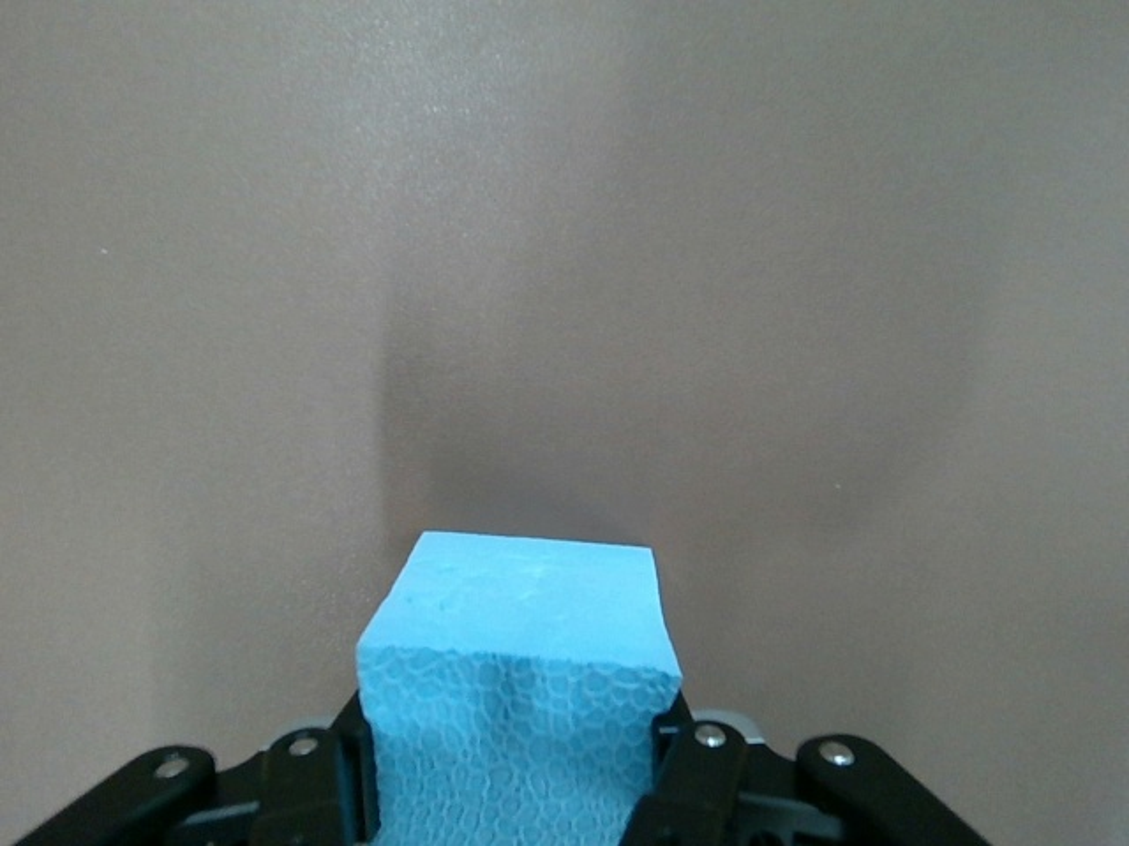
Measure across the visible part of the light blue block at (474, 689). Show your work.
Physical span ~ 5.5 cm
Opposite edges: (360, 689), (678, 689)
Apparent span = 678 - 360 = 318 px
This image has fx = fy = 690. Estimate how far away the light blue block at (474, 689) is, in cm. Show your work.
Distance from the camera = focal length * physical span / apparent span = 690 * 5.5 / 318 = 11.9 cm
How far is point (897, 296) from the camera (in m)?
0.168
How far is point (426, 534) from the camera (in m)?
0.172
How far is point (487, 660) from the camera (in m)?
0.119
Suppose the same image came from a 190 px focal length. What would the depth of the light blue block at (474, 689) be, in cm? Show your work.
Distance from the camera = focal length * physical span / apparent span = 190 * 5.5 / 318 = 3.3 cm
